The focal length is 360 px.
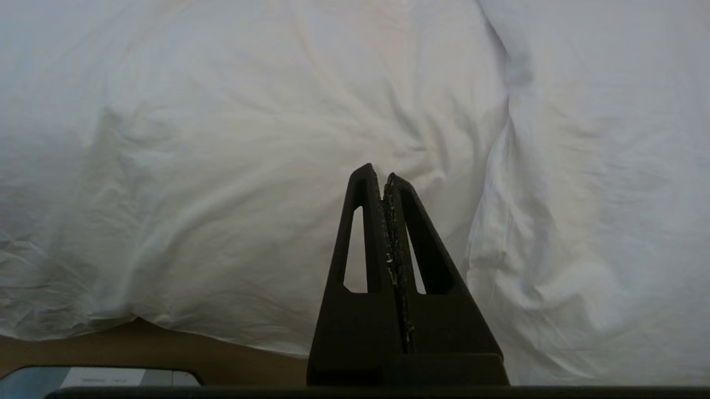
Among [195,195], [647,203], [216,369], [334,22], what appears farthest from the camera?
[216,369]

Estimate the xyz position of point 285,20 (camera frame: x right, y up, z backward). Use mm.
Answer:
(-87, 221, -440)

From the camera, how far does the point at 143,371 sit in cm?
48.0

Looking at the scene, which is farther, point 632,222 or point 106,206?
point 106,206

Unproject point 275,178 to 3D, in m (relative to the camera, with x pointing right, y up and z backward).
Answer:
(-0.079, 0.021, -0.354)

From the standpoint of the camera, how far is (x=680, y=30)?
1.168ft

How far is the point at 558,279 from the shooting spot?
0.310m

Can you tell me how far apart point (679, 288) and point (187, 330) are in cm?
55.8

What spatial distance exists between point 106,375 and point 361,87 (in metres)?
0.494

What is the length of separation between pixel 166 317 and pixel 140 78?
11.73 inches

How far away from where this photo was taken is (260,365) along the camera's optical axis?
0.563m

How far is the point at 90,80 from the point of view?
38.1 cm

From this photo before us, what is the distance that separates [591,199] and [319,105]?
266 mm

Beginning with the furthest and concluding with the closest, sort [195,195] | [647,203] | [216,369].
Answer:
[216,369] → [195,195] → [647,203]

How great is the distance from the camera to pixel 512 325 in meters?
0.337

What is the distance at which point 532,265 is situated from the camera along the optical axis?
0.319 m

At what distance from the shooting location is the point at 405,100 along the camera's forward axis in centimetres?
36.0

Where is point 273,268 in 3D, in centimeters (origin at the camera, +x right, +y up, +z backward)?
(-9.1, -7.5, -39.3)

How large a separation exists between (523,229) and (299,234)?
0.214m

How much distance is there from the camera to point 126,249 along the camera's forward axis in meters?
0.404

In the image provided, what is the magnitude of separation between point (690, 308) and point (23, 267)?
0.701 metres

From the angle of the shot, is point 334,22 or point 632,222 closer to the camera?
point 632,222
